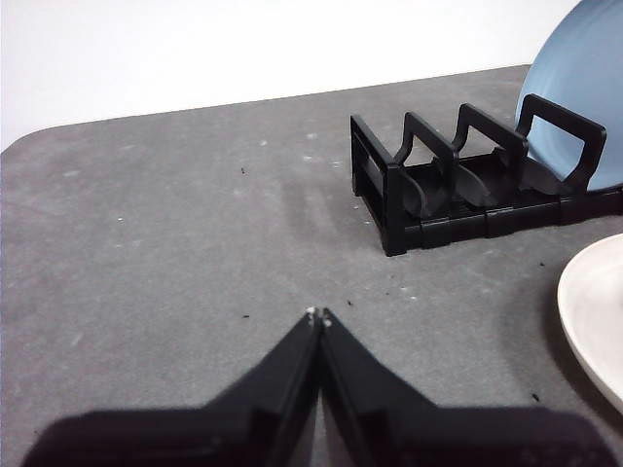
Operator: From where this photo was taken, how far away is the surface at (427, 378)?
Robot: Approx. 25.3cm.
Operator: Depth to the surface at (369, 274), please.
Robot: Approx. 33.6cm.
Operator: Find the depth of the surface at (11, 383).
Robot: Approx. 27.3cm.
Operator: Depth check: is the surface at (25, 207) in front of the surface at (522, 371) from the camera's point of view? Return a boolean.
Robot: False
Operator: What depth does the camera see the surface at (129, 126) at?
Robot: Approx. 68.0cm.
Operator: Let me know the depth of the surface at (307, 281).
Robot: Approx. 33.4cm.
Operator: If I drew a straight line from the surface at (427, 378) to the surface at (369, 274), how long would it be?
Robot: Approx. 10.0cm.
